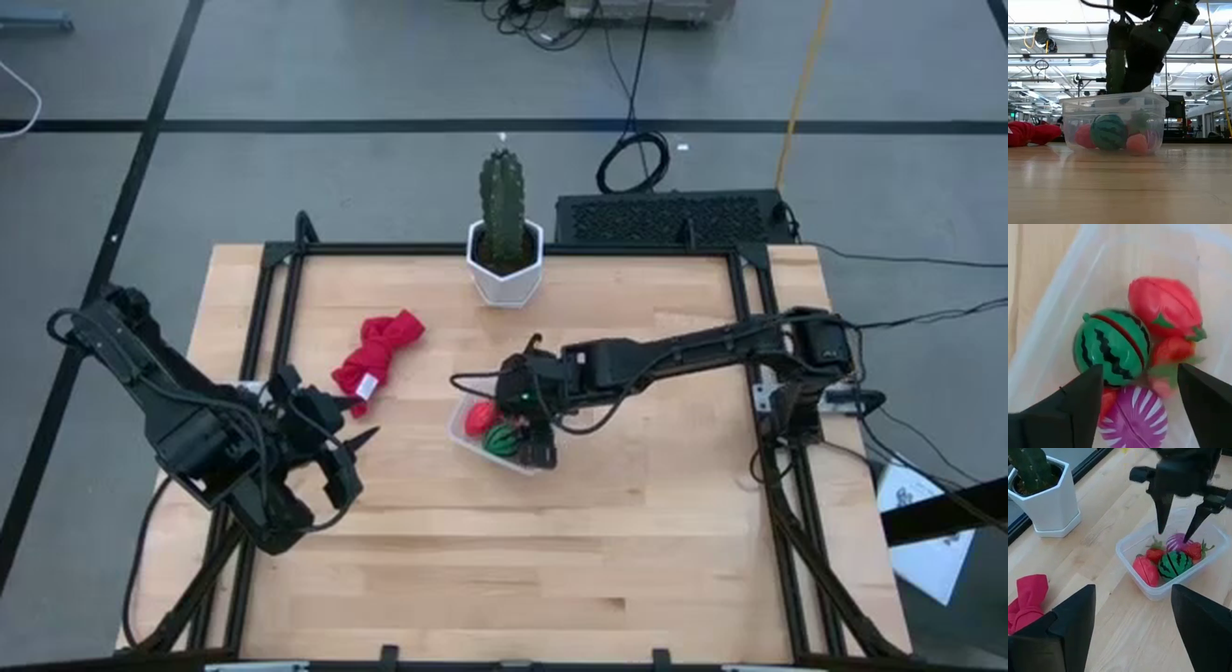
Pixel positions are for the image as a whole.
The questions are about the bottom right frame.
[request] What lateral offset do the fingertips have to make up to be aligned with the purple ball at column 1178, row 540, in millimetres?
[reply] Measured left/right from the fingertips, the purple ball at column 1178, row 540 sits 109 millimetres right.
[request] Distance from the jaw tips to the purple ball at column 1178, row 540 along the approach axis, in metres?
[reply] Depth-wise, along the approach, the purple ball at column 1178, row 540 lies in front of the fingers by 0.30 metres.
